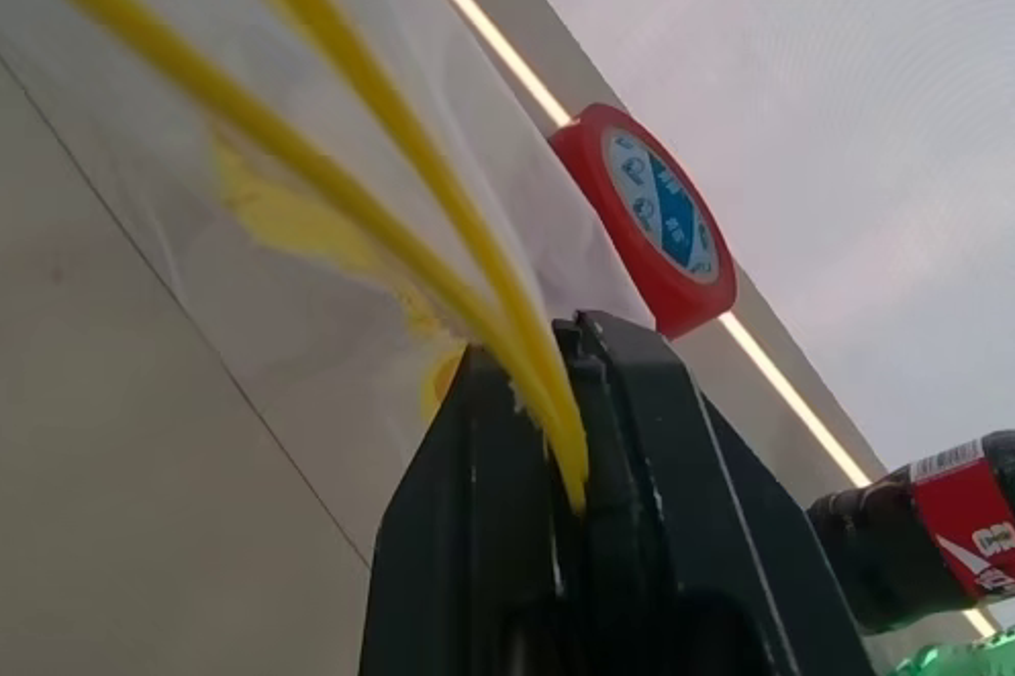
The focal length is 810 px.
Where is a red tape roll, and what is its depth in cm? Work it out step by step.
Pixel: (644, 223)
Edges: (588, 106), (712, 320)
Size in the image = √((712 - 588)² + (320 - 106)²) = 247 px
True size ≈ 10.9 cm
Depth = focal length · true size / size in the image = 810 · 10.9 / 247 = 35.7 cm
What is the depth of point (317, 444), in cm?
20.3
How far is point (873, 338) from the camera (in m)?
0.701
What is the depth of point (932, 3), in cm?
62.1
